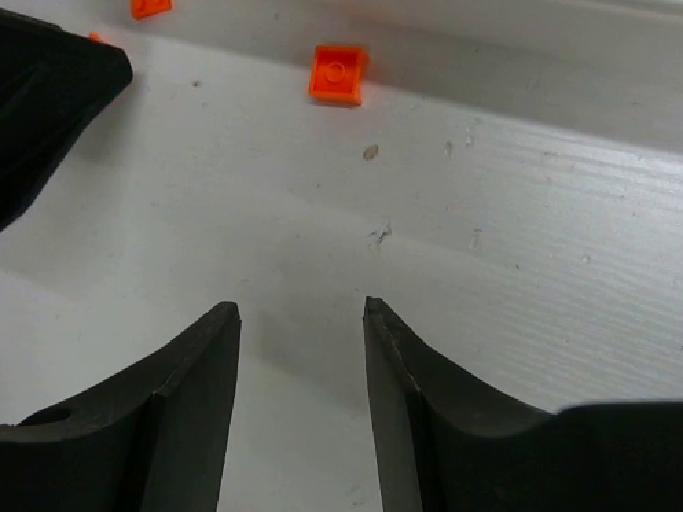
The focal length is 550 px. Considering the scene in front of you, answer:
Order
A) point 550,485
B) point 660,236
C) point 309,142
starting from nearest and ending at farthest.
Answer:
1. point 550,485
2. point 660,236
3. point 309,142

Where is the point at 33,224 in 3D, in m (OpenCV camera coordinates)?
(-0.126, -0.013, 0.216)

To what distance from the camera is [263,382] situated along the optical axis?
18.9 centimetres

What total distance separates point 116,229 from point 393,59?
120mm

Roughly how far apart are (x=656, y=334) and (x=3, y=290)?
9.46 inches

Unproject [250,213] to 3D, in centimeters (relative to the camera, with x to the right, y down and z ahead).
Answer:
(-3.2, -1.5, 18.8)

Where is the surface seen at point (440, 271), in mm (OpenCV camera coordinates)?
(31, 5, 170)

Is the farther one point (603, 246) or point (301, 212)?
point (301, 212)

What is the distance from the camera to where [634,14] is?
10.3cm

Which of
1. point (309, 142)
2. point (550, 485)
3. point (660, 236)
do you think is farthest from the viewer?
point (309, 142)

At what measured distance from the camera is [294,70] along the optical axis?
0.594 feet

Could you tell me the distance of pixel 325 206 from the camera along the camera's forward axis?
7.09 inches

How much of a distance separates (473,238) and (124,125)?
5.31 inches

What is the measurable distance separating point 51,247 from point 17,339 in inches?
1.70

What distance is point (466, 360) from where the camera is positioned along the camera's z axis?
16.9 centimetres

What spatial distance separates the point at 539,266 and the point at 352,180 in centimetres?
6.3

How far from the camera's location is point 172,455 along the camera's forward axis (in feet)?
0.263

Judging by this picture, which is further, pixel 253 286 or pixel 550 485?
pixel 253 286

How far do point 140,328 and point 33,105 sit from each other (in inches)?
3.48

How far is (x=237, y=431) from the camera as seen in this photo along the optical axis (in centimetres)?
19.3

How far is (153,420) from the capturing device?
7.2cm

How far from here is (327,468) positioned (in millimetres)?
184

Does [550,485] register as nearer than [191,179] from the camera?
Yes
